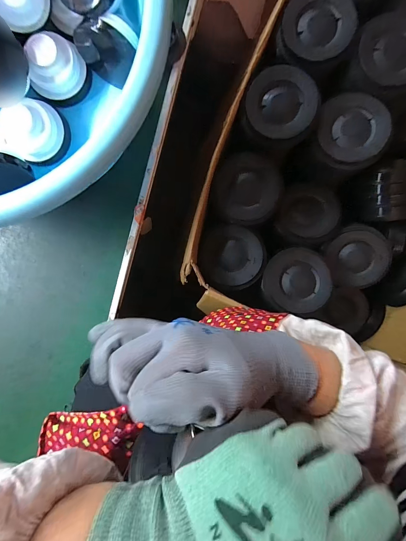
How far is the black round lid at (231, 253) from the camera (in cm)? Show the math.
Opposite edges: (198, 258), (265, 258)
True size ≈ 11.9 cm
Size in pixels = 265 - 198 = 67 px
Focal length ≈ 270 px
Distance = focal length * true size / size in pixels = 270 * 11.9 / 67 = 48.0 cm
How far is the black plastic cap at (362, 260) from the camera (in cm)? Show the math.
Opposite edges: (323, 256), (392, 256)
True size ≈ 13.2 cm
Size in pixels = 392 - 323 = 69 px
Distance = focal length * true size / size in pixels = 270 * 13.2 / 69 = 51.7 cm
